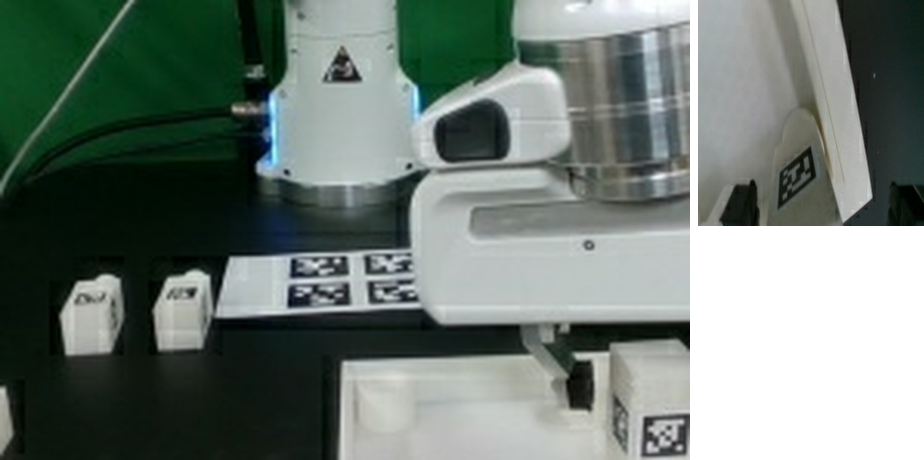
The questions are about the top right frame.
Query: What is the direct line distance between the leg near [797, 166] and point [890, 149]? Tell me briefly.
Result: It's about 11.5 cm.
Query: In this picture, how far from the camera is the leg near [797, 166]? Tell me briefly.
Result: Estimated at 8.6 cm.
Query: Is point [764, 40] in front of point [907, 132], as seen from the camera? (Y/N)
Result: Y.
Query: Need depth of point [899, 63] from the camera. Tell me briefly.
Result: Roughly 14.8 cm from the viewpoint.
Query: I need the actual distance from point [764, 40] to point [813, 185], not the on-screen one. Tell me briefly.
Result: The distance is about 8.2 cm.
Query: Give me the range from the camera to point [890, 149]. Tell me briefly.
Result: Roughly 16.2 cm.
